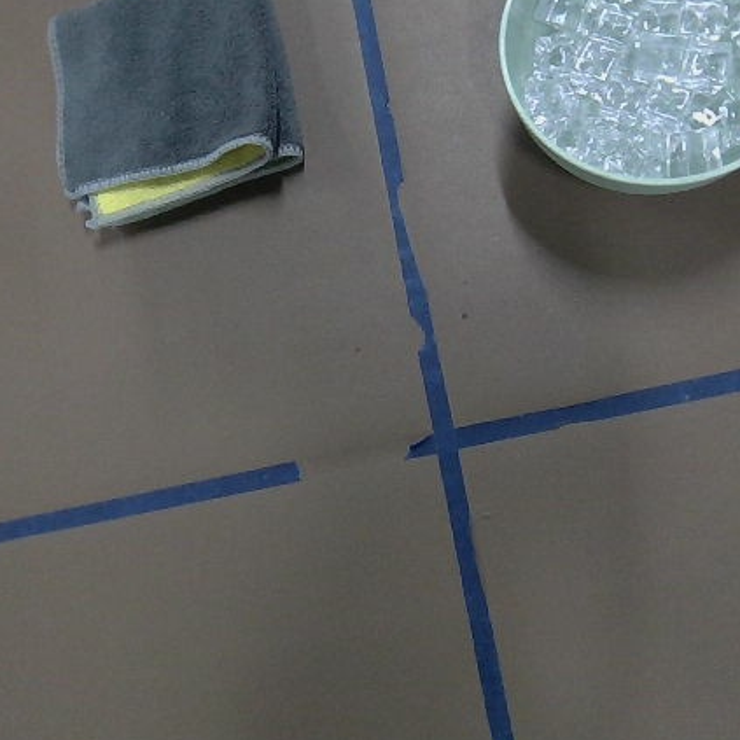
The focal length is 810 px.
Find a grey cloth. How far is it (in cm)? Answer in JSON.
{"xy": [170, 69], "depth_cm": 42.2}
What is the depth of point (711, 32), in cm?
36.2
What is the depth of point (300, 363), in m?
0.398
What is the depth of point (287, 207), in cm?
41.4
